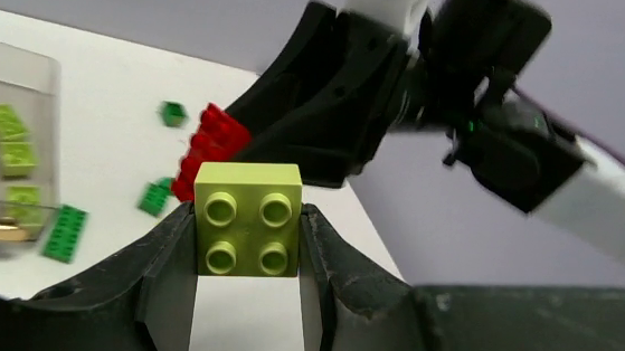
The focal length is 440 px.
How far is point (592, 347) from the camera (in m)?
0.03
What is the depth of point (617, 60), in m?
0.67
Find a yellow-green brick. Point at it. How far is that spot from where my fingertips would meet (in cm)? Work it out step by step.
Where the fingertips would meet: at (249, 213), depth ≈ 14.9 cm
Yellow-green brick: at (247, 204), depth ≈ 13.0 cm
Forward = object depth − fingertip depth = 13.0 − 14.9 = -1.9 cm
Right of the fingertips ≈ 0.0 cm
Down from the fingertips ≈ -0.5 cm
Straight-line distance = √(forward² + right² + down²) = √((-1.9)² + 0.0² + (-0.5)²) = 2.0 cm
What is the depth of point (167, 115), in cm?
68.4
